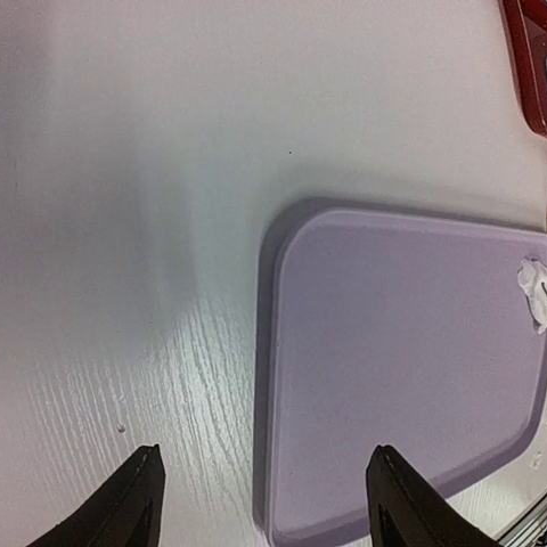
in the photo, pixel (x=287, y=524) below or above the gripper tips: below
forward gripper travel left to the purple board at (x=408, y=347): 126 millimetres
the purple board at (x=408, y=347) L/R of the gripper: right
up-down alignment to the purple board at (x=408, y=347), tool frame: down 59 millimetres
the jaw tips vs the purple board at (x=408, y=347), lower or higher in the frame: lower
